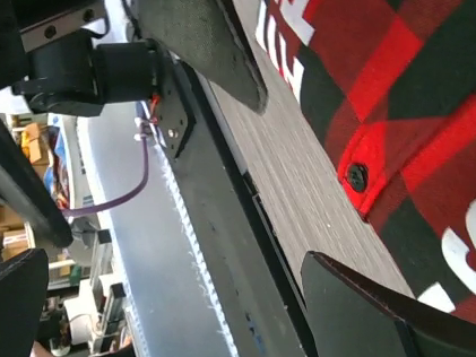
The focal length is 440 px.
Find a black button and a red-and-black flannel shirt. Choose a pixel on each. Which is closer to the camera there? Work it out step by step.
Black button: at (356, 175), depth ≈ 18.7 cm
Red-and-black flannel shirt: at (401, 40), depth ≈ 15.6 cm
Compare the depths: 15.6 < 18.7
Closer: red-and-black flannel shirt
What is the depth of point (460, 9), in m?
0.135
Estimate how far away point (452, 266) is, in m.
0.155
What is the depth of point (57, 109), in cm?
43.1
